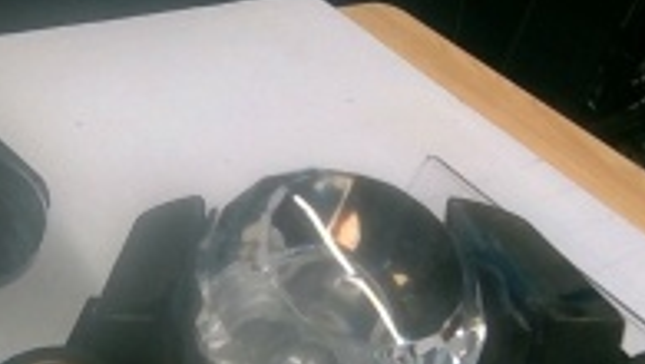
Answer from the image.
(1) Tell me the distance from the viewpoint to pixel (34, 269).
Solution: about 33.5 cm
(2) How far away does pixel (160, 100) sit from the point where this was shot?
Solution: about 47.4 cm
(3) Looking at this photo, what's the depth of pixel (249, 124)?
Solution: about 47.2 cm
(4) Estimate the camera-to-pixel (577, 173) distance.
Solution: about 52.9 cm
